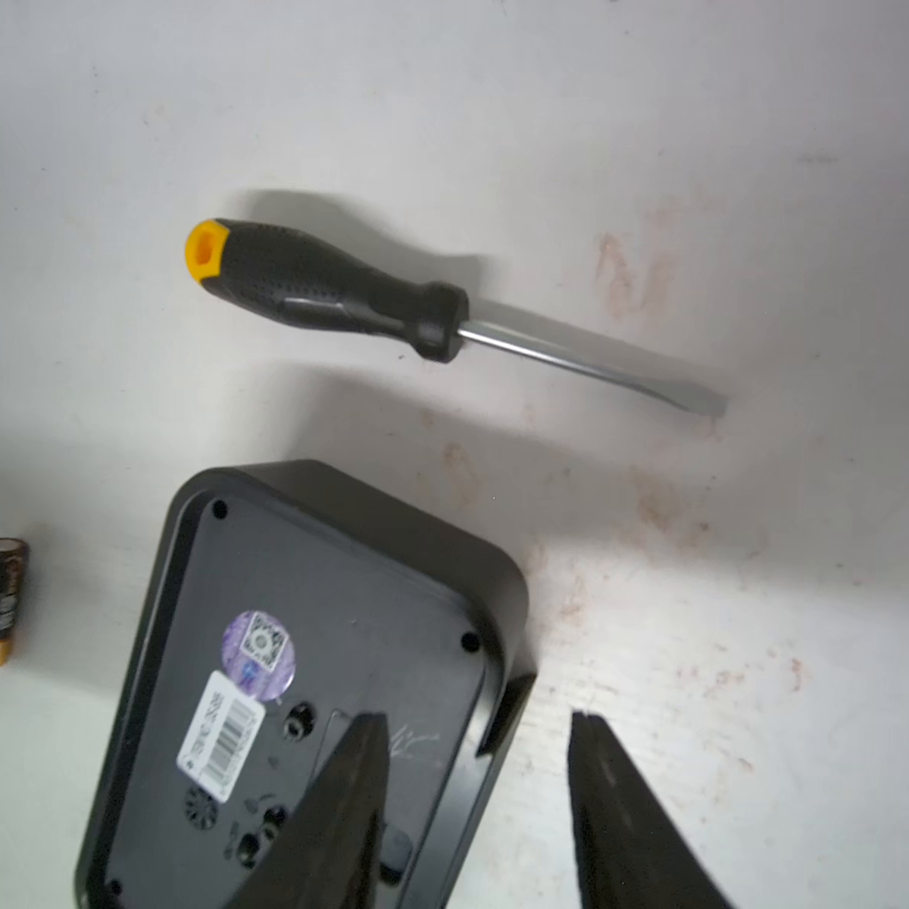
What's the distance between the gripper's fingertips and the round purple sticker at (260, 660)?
0.072 metres
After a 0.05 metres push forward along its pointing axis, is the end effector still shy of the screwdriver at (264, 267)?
Yes
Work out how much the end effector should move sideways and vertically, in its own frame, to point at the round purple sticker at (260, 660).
0.058 metres left, 0.021 metres down
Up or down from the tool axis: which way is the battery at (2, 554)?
Down
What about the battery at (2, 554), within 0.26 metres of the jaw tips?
Yes
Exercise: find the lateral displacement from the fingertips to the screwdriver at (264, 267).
0.059 metres left
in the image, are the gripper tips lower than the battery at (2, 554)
Yes
